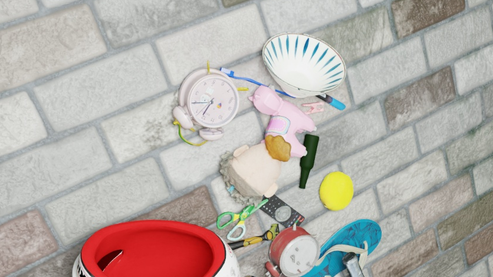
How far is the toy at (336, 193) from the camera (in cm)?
127.7
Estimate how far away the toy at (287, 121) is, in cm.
114.2
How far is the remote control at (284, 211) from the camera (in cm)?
122.4
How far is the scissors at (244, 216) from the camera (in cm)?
118.3
